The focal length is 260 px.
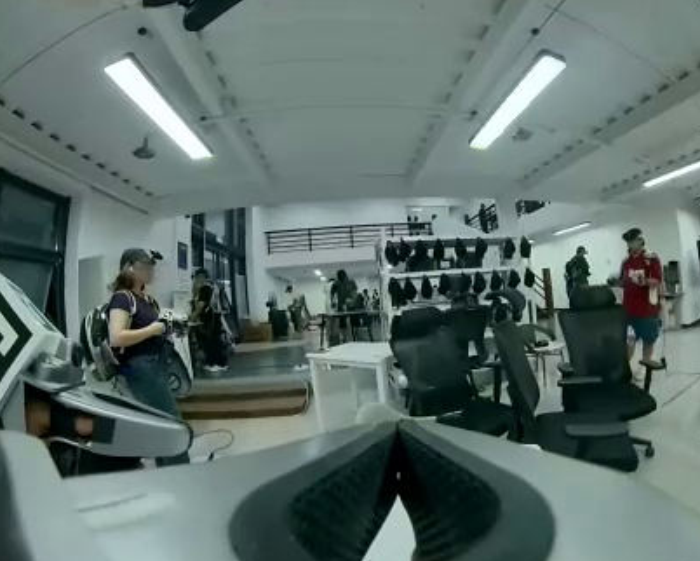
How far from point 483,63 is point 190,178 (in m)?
3.434

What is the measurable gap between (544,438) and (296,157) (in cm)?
338.8

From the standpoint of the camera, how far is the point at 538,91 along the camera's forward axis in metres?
1.305

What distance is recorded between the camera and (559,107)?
6.008 ft

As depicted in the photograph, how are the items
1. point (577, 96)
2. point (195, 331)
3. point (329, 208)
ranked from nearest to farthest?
point (577, 96) < point (195, 331) < point (329, 208)

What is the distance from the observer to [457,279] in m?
2.904

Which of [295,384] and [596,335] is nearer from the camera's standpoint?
[596,335]

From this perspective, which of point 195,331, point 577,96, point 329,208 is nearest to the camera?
point 577,96

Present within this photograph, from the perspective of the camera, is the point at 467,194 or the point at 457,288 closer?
the point at 457,288

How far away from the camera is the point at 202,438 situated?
2.338 metres

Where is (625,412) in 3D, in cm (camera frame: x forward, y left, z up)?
(81.8, -141.1, -69.9)

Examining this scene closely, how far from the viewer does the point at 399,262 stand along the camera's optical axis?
2909 millimetres

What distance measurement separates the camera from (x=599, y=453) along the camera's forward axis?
2.084ft

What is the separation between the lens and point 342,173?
11.301ft

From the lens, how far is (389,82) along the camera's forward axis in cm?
183.9

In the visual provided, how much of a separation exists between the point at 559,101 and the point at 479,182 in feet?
6.144

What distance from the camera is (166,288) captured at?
3710 mm

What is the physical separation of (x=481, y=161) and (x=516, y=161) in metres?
0.517

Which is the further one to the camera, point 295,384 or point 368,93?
point 295,384

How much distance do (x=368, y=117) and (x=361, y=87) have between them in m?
0.426

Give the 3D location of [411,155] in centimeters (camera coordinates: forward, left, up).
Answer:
(301.9, -72.5, 155.3)

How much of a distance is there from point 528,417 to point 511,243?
2.701m

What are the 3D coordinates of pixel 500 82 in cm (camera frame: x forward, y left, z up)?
(168.0, -119.1, 169.8)
